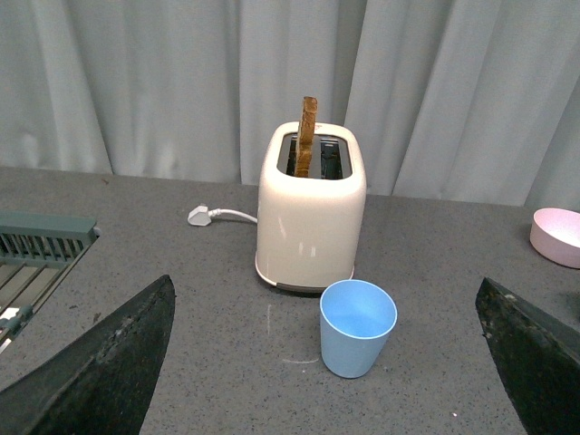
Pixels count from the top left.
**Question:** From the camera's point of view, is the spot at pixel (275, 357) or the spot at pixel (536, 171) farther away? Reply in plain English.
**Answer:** Farther: the spot at pixel (536, 171)

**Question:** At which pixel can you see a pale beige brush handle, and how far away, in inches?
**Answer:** This image doesn't seem to have a pale beige brush handle in it.

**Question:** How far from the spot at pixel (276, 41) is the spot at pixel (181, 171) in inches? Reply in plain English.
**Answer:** About 13 inches, straight-line.

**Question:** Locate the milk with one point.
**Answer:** I can't find the milk in this picture.

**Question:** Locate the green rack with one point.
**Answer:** (31, 258)

